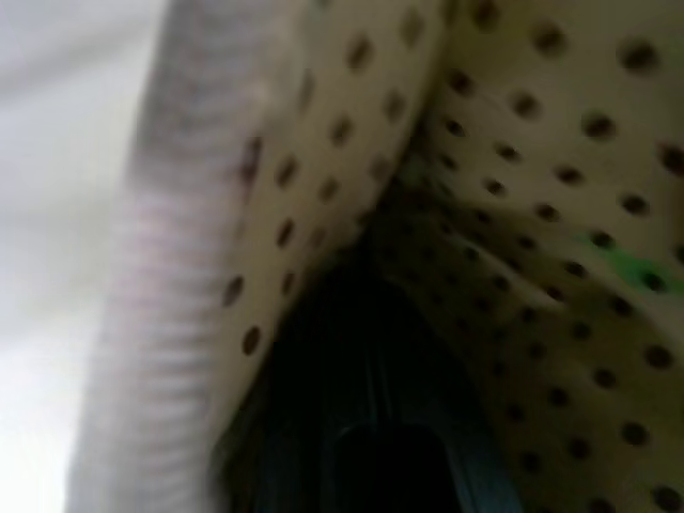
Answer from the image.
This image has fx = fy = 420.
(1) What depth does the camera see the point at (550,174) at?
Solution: 6.6 centimetres
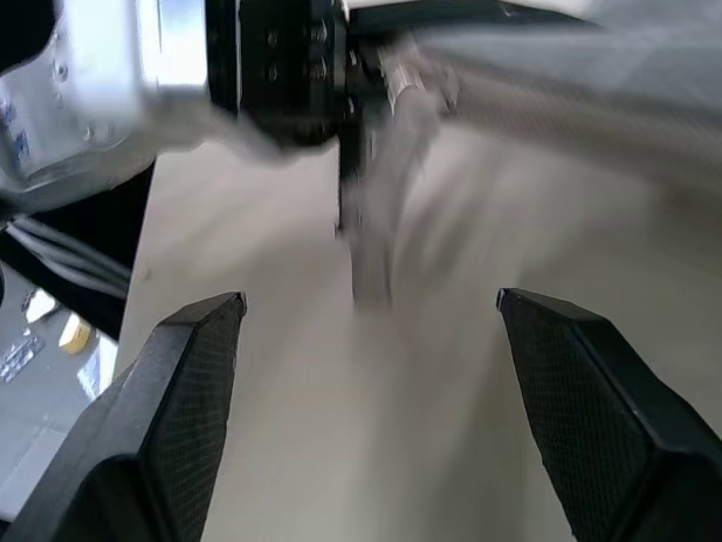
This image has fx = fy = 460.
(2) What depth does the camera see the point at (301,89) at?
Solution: 13.3 centimetres
